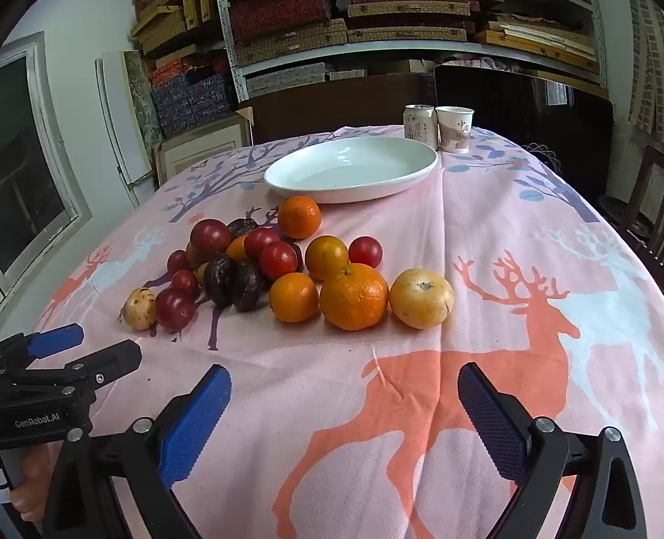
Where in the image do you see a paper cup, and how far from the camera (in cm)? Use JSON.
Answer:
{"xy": [454, 128], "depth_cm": 42.2}

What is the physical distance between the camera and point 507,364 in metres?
0.144

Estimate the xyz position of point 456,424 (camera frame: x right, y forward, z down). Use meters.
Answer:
(0.066, 0.124, 0.083)

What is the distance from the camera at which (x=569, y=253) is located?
8.11 inches

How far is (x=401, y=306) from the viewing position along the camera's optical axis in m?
0.173

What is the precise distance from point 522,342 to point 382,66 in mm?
1405

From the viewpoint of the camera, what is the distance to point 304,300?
196 millimetres

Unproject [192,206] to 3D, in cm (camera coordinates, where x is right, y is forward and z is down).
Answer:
(-25.1, 45.4, -11.5)

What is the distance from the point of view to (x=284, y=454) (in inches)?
4.94

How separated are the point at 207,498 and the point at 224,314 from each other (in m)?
0.151

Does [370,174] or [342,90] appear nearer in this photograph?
[370,174]

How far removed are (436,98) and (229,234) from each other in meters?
1.109

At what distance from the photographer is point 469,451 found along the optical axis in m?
0.110

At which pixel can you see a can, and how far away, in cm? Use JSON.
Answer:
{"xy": [417, 121], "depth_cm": 43.7}

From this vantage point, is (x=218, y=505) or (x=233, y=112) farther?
(x=233, y=112)

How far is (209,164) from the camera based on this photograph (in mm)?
679

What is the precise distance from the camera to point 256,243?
0.226m

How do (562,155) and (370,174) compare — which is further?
(562,155)

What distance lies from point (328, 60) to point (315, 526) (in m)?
1.501

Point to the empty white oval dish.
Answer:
(298, 186)
